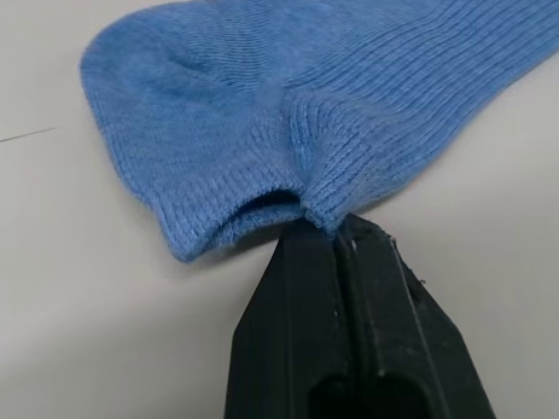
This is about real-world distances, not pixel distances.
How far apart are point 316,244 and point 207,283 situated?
0.089 ft

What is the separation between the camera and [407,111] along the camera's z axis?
11.3 cm

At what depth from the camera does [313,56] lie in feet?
0.404

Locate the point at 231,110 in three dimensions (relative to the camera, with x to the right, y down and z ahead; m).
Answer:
(-0.012, -0.024, 0.113)

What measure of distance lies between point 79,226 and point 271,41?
68mm

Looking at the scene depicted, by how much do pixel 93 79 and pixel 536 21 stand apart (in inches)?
4.85

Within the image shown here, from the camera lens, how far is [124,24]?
119 mm

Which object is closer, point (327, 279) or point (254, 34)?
point (327, 279)

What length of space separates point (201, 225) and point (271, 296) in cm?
2.5

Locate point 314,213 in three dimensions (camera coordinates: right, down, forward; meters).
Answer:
(0.006, 0.001, 0.085)

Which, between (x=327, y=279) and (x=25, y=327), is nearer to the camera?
(x=327, y=279)

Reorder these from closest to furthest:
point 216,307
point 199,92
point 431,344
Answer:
point 431,344, point 216,307, point 199,92

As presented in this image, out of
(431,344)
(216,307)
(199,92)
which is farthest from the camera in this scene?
(199,92)

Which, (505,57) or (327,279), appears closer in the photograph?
(327,279)

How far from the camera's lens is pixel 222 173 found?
93 millimetres

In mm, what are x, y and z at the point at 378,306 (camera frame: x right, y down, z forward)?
(13, 13, 65)

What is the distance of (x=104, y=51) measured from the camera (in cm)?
11.7

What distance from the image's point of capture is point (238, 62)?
12.1 centimetres

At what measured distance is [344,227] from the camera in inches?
3.28

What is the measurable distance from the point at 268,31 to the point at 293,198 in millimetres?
59

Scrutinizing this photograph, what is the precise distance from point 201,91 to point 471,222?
0.070 metres

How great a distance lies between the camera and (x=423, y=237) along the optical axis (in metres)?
0.098

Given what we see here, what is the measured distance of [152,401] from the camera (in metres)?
0.086
